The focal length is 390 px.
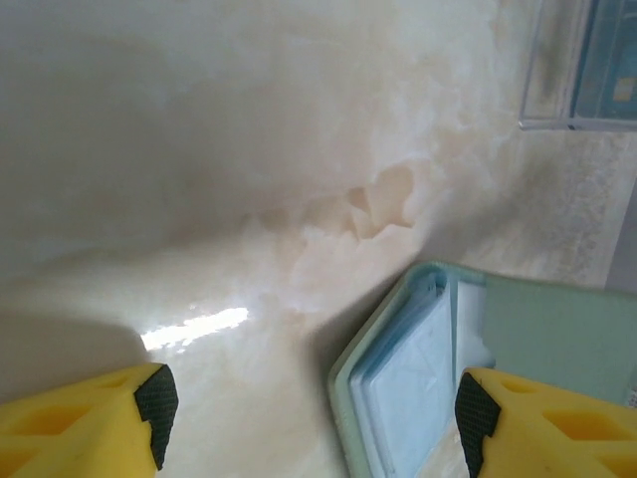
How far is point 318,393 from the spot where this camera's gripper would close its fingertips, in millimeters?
61

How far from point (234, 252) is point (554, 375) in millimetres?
148

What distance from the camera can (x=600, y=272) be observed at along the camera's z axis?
53.0cm

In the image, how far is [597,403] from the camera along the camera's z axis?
0.07 meters

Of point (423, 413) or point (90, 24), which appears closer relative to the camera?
point (90, 24)

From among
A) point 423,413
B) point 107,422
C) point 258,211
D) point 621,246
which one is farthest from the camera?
point 621,246

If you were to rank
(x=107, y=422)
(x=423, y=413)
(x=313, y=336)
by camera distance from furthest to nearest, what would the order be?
(x=423, y=413) > (x=313, y=336) > (x=107, y=422)

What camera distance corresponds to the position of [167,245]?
0.09 meters

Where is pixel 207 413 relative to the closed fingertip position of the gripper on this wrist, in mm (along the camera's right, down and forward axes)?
(-32, 16, 21)

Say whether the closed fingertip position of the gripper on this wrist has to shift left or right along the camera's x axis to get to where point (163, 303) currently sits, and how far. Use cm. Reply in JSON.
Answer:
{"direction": "left", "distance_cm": 3.8}

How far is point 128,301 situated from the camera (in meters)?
0.09

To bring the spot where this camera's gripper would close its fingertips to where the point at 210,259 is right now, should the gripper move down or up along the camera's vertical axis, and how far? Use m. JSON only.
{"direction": "up", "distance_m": 0.030}

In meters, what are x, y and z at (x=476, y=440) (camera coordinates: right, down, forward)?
(0.035, 0.043, 0.084)

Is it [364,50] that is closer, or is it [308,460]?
[364,50]

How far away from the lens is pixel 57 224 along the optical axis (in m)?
0.08

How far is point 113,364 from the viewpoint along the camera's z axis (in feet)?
0.30

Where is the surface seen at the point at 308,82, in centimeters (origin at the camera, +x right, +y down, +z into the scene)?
(-0.1, -4.5, 11.1)

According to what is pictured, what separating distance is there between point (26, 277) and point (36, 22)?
4.6 centimetres

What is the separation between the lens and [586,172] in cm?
34.9

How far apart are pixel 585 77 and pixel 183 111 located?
0.713ft

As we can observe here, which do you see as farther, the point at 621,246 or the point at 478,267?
the point at 621,246

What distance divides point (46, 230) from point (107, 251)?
13 millimetres

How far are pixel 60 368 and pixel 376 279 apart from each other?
4.37 inches

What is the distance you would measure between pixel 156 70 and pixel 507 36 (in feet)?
0.57

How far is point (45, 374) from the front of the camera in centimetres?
8.2

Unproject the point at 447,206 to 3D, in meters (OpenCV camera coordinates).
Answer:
(0.064, -0.017, 0.185)

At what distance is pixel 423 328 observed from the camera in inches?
6.17
